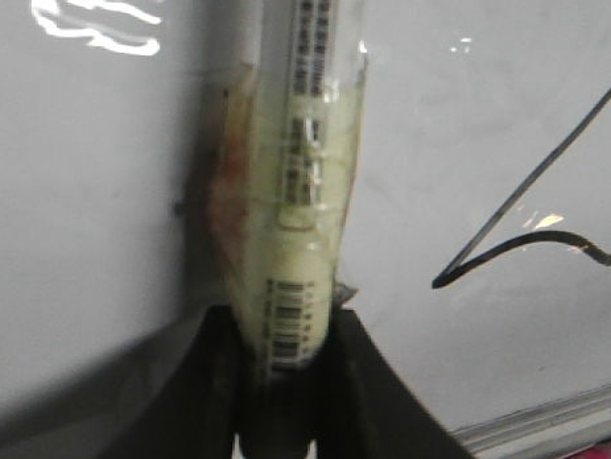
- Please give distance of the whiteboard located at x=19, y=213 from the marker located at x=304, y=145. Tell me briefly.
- The distance from the whiteboard located at x=19, y=213 to the marker located at x=304, y=145 is 1.9in.
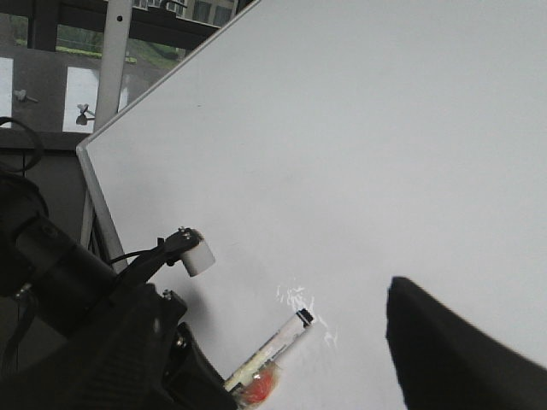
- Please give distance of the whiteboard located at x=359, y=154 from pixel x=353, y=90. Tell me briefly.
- The distance from the whiteboard located at x=359, y=154 to pixel x=353, y=90 is 4.2in.
